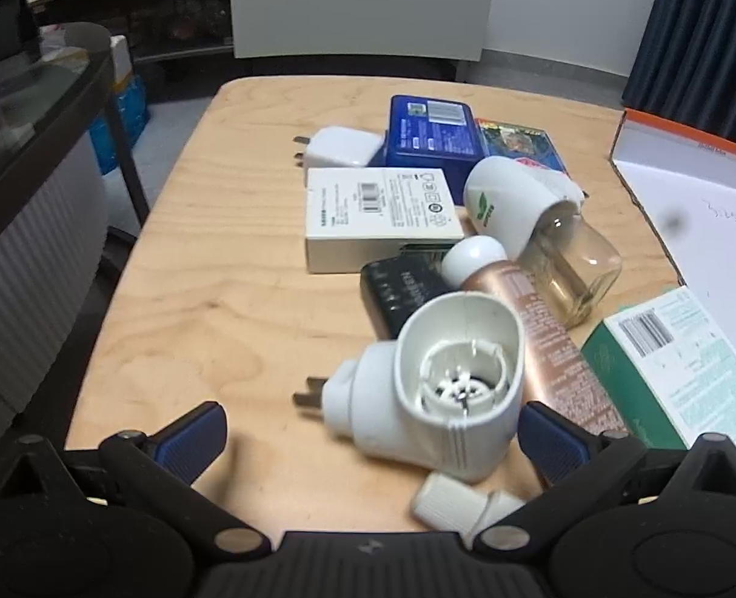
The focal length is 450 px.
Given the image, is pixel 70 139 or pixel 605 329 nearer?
pixel 605 329

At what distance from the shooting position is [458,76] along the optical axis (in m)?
1.140

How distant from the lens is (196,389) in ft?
0.600

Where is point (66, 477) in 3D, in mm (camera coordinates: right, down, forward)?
(-58, 34, 68)

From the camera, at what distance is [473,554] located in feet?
0.189

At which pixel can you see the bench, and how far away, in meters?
(230, 252), 0.237 meters

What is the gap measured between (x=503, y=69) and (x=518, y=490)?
1.667 meters

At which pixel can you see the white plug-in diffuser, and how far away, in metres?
[439, 385], 0.144 metres

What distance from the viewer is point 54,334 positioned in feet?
1.134

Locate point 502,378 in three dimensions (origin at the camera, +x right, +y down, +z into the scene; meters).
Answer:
(0.043, 0.025, 0.139)

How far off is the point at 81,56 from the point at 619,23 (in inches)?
69.94

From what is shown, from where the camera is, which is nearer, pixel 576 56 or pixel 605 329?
pixel 605 329

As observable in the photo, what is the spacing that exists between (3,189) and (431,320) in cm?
25.0

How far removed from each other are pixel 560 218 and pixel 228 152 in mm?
228

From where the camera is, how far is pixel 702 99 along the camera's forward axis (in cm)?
101.4

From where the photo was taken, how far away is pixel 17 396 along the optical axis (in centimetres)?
30.3

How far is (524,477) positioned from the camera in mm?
165

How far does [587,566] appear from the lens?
49mm

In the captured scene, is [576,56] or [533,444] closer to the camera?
[533,444]
